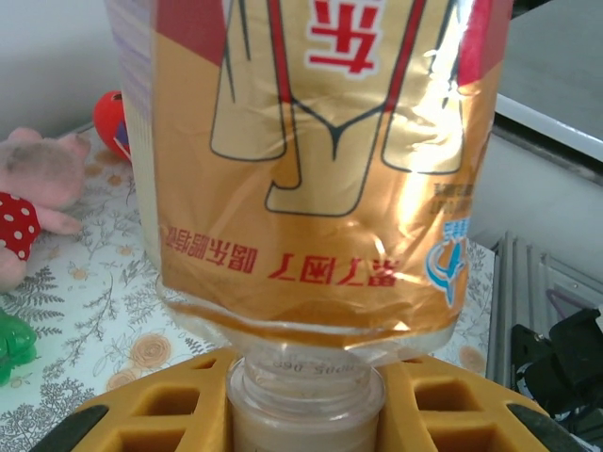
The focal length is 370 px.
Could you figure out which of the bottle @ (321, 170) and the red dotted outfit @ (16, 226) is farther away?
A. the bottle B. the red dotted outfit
B

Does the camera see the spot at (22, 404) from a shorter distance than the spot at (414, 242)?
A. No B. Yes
A

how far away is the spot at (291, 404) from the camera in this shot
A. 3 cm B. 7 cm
B

